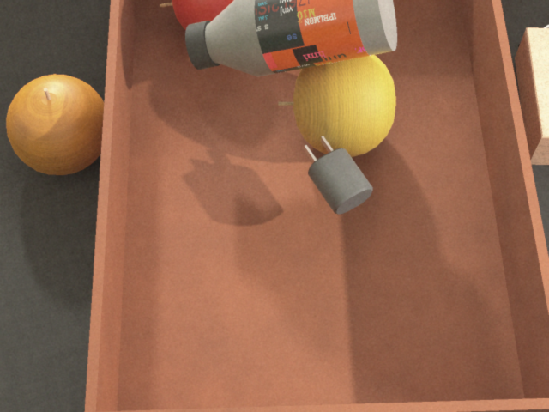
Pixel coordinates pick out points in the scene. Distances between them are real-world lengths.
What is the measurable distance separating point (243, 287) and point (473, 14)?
26.2 centimetres

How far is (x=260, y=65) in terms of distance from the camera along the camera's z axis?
584mm

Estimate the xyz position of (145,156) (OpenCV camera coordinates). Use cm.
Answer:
(-9.0, -3.4, 64.7)

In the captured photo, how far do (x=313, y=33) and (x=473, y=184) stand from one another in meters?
0.16

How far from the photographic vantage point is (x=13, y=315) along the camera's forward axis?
0.59 metres

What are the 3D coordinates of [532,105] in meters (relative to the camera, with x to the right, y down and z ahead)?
(0.178, -0.069, 0.642)

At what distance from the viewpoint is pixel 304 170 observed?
0.64m

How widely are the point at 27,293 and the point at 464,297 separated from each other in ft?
0.93

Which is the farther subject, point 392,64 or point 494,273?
point 392,64

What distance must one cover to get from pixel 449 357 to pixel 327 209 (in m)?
0.13

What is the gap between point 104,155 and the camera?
56.3 cm

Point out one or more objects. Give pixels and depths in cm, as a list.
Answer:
- bottle (292,34): 56.6 cm

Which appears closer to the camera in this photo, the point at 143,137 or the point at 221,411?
the point at 221,411

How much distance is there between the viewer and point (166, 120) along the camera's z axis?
66.1cm

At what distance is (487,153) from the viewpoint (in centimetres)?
64.3

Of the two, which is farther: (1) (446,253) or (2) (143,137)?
(2) (143,137)

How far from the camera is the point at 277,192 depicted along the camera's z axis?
634 millimetres

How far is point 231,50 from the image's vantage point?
0.58 meters
